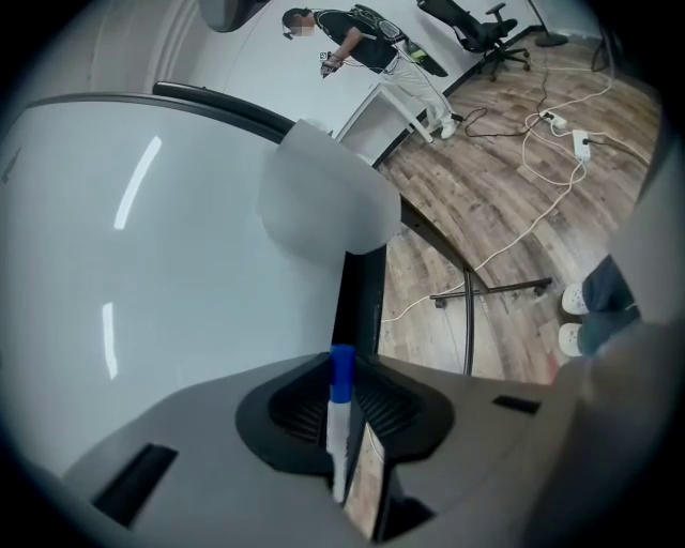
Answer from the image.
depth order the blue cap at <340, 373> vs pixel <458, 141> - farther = pixel <458, 141>
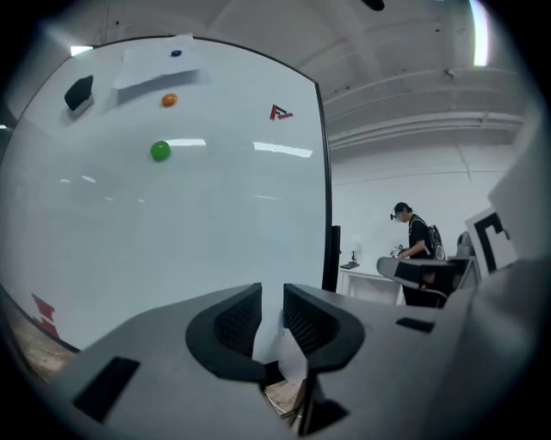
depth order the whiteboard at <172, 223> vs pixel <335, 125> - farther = pixel <335, 125>
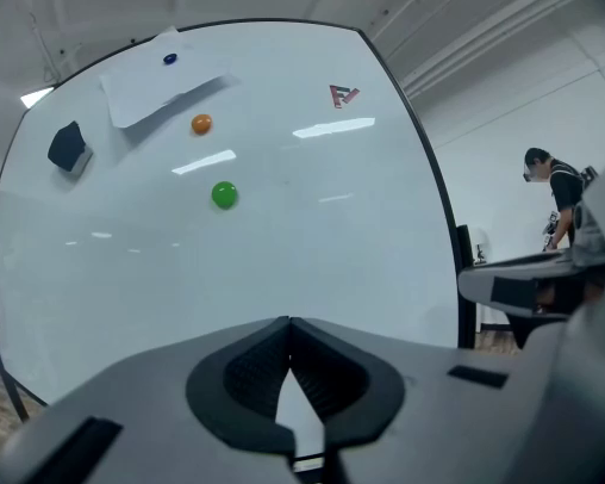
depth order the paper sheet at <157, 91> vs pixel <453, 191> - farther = pixel <453, 191>
